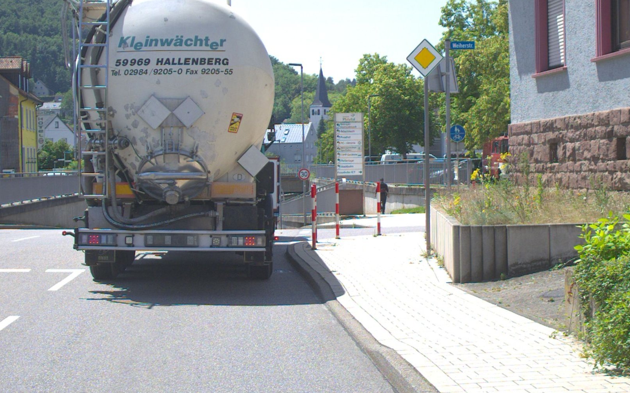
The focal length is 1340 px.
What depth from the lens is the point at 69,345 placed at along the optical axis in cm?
1180

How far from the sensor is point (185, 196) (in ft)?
51.9

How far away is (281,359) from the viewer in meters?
11.0

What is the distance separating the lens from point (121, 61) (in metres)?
15.9

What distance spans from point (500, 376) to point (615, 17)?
11.2m

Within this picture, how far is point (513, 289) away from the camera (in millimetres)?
14978

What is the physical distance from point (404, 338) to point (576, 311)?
5.68 feet

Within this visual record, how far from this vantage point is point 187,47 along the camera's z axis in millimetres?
15894

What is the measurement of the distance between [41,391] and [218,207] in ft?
31.3

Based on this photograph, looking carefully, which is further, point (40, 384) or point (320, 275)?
point (320, 275)

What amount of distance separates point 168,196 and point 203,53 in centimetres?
178

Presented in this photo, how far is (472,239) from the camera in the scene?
51.2 feet

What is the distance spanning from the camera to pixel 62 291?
55.7 ft

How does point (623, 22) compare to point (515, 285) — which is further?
point (623, 22)

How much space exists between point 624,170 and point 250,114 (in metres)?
5.69

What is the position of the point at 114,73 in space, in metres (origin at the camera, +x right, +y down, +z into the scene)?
(-2.38, -1.46, 15.94)

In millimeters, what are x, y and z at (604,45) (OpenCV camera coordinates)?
(4228, -2201, 19634)

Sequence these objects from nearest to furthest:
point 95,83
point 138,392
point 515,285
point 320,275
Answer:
point 138,392
point 515,285
point 95,83
point 320,275

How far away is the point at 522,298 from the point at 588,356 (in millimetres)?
4138

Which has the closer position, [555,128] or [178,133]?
[178,133]

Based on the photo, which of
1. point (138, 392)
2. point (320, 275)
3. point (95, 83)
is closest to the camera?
point (138, 392)

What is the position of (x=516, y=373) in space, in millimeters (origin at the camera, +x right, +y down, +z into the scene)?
(1382, 1203, 9194)

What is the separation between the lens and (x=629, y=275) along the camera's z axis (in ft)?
30.4
